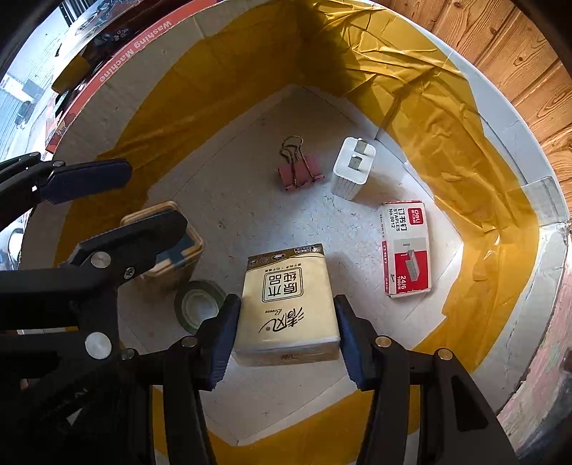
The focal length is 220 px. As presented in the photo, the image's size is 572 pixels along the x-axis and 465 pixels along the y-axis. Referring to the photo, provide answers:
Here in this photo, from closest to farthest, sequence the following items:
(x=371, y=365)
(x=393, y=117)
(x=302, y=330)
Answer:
(x=371, y=365) < (x=302, y=330) < (x=393, y=117)

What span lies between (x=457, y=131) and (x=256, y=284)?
16.2 cm

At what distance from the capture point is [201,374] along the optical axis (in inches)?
2.35

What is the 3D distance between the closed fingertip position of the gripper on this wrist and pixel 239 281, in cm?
6.5

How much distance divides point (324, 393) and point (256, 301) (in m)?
0.129

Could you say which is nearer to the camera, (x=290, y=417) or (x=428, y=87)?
(x=428, y=87)

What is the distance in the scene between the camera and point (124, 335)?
0.180 m

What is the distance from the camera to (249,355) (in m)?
0.090

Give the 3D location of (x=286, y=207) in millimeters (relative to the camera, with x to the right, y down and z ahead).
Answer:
(1, -28, 180)

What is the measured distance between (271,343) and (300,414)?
0.140 metres

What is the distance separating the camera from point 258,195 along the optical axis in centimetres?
18.5

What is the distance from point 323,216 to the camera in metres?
0.175

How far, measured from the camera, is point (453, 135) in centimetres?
10.4

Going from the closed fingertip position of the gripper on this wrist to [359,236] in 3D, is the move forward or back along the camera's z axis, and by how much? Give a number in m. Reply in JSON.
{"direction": "forward", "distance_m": 0.040}

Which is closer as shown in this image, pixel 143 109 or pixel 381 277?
pixel 143 109

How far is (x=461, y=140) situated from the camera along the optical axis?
0.100m

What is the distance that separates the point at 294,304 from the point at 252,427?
0.183 metres

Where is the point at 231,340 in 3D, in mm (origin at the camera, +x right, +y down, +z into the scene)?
(-24, 44, 89)

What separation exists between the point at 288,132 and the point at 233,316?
16.2cm

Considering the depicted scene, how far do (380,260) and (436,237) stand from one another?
5.8 centimetres

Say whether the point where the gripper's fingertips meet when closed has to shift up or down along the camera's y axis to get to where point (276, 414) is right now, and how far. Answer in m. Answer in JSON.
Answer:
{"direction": "down", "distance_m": 0.132}

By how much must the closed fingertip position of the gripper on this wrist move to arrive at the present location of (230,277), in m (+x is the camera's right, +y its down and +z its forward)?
(-0.048, -0.006, 0.052)

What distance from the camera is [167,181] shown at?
0.175m

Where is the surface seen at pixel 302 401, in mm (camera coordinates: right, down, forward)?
(15, 147, 162)

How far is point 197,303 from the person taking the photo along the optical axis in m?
0.170

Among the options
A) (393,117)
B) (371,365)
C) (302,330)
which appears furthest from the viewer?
(393,117)

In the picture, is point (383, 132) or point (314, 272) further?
point (383, 132)
